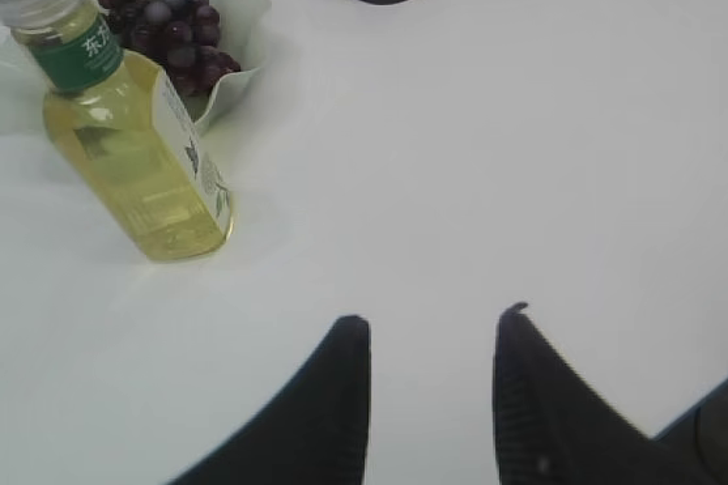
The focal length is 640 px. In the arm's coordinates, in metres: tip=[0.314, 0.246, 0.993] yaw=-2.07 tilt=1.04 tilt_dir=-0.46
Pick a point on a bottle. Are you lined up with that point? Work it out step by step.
Bottle: pixel (118, 120)
Spot straight below the gripper: below the image
Error right in the image ≈ -0.171 m
Error up in the image ≈ 0.189 m
Image right, in the arm's axes = (cos(yaw), sin(yaw)) = (cos(-2.07), sin(-2.07)) = (-0.479, -0.878)
Image up, in the arm's axes = (-sin(yaw), cos(yaw)) = (0.878, -0.479)
Move = error right × image right + error up × image up = -0.171 × (-0.479, -0.878) + 0.189 × (0.878, -0.479) = (0.248, 0.060) m
New position = tip + move = (0.314, 0.246) + (0.248, 0.060) = (0.562, 0.306) m
Distance to move = √(0.248² + 0.060²) = 0.255 m
Lined up (within 0.02 m)? 0.255 ≥ 0.02, so no
